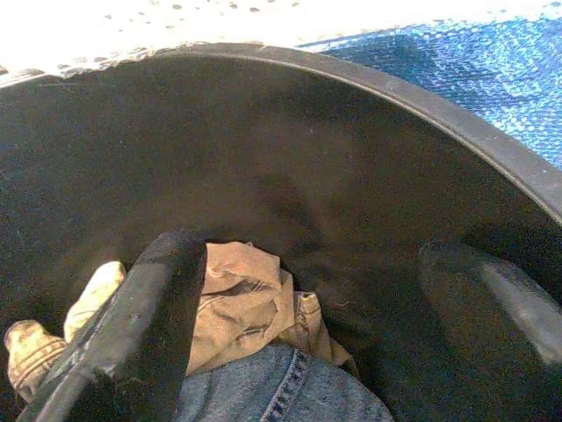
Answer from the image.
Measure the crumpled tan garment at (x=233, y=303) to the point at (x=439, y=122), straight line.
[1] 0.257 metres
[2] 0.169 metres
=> 2
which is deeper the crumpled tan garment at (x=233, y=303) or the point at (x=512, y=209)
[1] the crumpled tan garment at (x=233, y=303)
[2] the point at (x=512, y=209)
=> 1
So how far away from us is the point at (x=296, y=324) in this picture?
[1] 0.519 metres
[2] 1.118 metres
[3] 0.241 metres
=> 3
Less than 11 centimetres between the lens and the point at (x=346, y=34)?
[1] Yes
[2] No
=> 2
